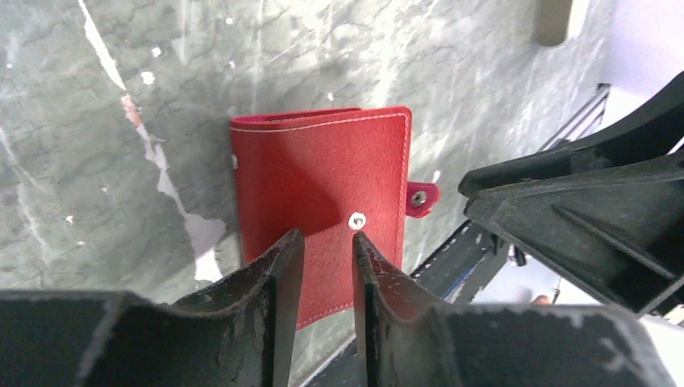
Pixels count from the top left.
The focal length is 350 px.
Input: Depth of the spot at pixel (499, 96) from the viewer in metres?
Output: 0.298 m
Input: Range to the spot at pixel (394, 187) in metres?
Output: 0.163 m
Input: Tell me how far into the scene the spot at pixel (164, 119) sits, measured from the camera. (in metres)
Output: 0.122 m
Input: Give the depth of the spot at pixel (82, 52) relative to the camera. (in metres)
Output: 0.101 m
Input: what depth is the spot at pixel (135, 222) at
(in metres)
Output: 0.125 m
